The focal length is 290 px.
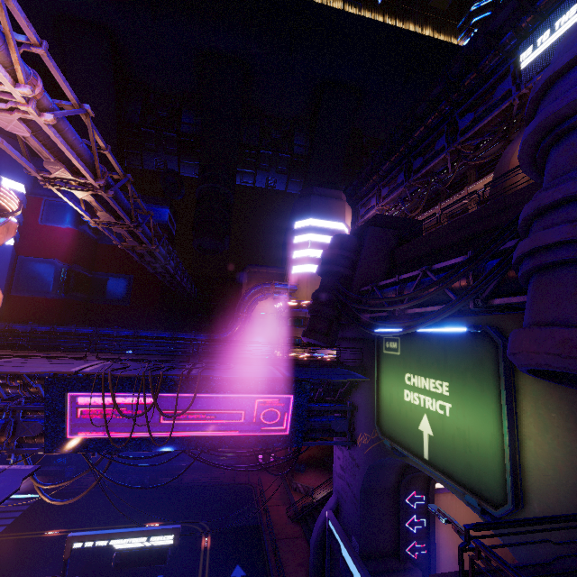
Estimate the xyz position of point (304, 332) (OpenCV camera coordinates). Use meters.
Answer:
(1.16, 3.21, 21.20)

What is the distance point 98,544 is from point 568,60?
25185mm

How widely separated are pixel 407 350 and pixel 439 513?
6430 mm

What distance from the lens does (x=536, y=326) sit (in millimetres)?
5461

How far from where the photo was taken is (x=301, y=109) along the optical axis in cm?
6919

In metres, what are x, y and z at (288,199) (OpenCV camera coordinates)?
(0.12, -24.14, 78.44)

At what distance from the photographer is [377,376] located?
15.9m

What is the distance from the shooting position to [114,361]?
14695 mm

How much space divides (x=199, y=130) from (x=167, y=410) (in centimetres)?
6607

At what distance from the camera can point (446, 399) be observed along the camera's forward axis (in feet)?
36.1

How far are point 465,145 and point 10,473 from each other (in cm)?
4295

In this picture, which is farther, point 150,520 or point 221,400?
point 150,520

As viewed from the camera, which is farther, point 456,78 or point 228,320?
point 228,320

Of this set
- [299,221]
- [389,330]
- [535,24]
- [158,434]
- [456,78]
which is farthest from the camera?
[299,221]

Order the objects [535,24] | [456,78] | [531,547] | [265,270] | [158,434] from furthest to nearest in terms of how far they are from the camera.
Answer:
[265,270], [456,78], [535,24], [158,434], [531,547]

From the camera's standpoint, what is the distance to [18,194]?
3956 centimetres

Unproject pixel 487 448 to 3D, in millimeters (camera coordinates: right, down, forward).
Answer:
(6336, 5101, 9195)

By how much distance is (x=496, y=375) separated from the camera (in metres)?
9.11

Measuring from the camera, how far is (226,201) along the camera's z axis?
59500 mm

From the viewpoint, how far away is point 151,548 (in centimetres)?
1489

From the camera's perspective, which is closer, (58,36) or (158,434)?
(158,434)

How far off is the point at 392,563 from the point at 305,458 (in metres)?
23.5

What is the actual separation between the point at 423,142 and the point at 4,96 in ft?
144
